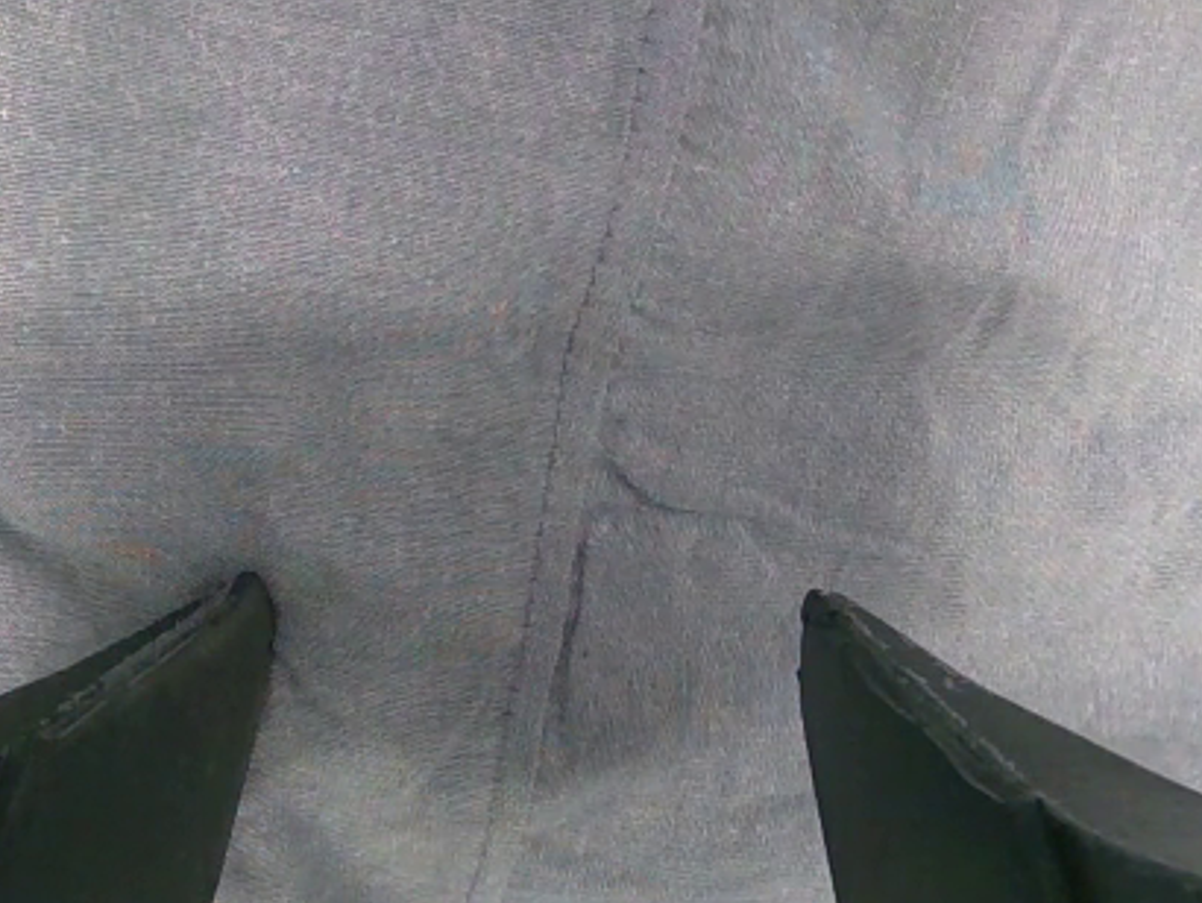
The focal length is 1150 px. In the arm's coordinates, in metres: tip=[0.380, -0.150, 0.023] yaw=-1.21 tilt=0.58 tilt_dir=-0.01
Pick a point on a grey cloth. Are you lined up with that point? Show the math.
Grey cloth: pixel (561, 215)
Going straight down, the gripper lands at: (513, 575)
Offset right in the image ≈ 0.007 m
Offset up in the image ≈ 0.049 m
Image right, in the arm's axes = (cos(yaw), sin(yaw)) = (cos(-1.21), sin(-1.21)) = (0.353, -0.936)
Image up, in the arm's axes = (-sin(yaw), cos(yaw)) = (0.936, 0.353)
Move = offset right × image right + offset up × image up = 0.007 × (0.353, -0.936) + 0.049 × (0.936, 0.353) = (0.048, 0.011) m
Target = tip + move = (0.380, -0.150) + (0.048, 0.011) = (0.428, -0.139) m
Length of the move = √(0.048² + 0.011²) = 0.049 m
Lined up (within 0.02 m)? 0.049 ≥ 0.02, so no
